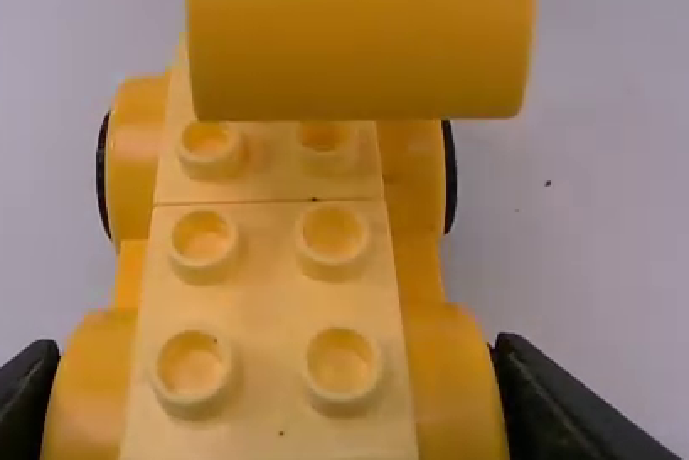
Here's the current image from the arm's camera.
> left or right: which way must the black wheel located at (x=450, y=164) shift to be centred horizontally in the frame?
left
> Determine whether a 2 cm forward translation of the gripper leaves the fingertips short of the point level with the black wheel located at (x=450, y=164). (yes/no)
Yes.
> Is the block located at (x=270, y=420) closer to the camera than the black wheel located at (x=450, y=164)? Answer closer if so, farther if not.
closer
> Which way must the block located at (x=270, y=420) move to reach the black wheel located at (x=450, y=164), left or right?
right
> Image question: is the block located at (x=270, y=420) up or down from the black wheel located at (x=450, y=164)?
down
